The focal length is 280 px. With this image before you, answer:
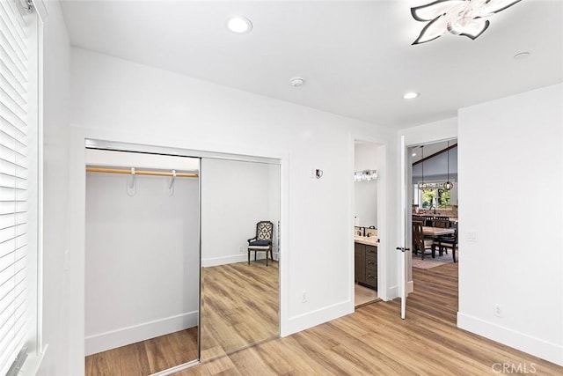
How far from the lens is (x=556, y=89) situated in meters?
2.50

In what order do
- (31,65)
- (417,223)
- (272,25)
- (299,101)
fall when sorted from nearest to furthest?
(31,65)
(272,25)
(299,101)
(417,223)

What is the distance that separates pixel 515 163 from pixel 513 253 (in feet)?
2.93

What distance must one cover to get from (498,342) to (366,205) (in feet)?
9.31

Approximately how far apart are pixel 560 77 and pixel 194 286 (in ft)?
12.8

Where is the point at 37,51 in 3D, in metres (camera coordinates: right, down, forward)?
(-0.96, -0.54, 1.08)

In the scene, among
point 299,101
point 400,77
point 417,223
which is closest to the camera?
point 400,77

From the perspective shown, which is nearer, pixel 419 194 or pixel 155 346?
pixel 155 346

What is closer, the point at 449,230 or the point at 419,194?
the point at 449,230

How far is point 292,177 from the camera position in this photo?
9.82ft

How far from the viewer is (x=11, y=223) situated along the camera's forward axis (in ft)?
2.99

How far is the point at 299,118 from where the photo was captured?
3076 millimetres

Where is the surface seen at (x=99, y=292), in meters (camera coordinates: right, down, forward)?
(-1.64, 0.95, 2.49)

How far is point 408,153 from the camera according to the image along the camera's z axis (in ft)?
14.5

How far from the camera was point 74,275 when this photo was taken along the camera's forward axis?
1883 mm

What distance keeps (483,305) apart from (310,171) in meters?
2.35

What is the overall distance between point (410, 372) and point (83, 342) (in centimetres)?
252

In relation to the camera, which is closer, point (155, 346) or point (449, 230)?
point (155, 346)

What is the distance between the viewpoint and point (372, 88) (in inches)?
103

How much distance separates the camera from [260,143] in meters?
2.78

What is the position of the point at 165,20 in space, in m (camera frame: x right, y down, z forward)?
(-0.68, -0.99, 1.63)

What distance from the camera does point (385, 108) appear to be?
3.19 m

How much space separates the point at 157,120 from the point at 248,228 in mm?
1277
